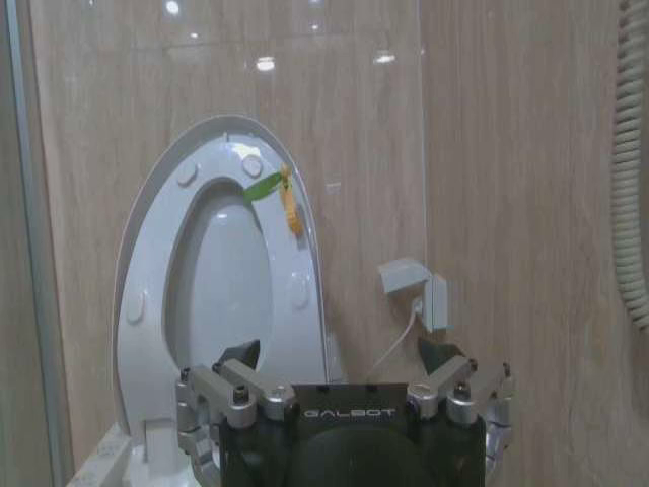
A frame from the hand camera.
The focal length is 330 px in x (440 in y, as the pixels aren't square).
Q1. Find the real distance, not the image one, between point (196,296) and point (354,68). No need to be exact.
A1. ~583 millimetres

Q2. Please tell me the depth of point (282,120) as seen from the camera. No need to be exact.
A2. ~880 millimetres

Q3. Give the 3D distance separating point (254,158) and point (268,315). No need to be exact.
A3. ~231 millimetres

